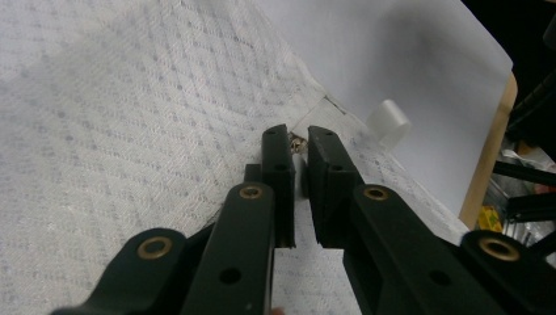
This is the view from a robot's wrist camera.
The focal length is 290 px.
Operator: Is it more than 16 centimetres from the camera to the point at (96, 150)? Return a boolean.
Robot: false
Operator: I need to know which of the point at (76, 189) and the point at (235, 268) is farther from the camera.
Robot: The point at (76, 189).
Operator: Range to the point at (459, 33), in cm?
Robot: 21.7 centimetres, roughly.
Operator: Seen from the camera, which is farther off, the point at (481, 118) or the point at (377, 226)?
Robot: The point at (481, 118) is the farther one.
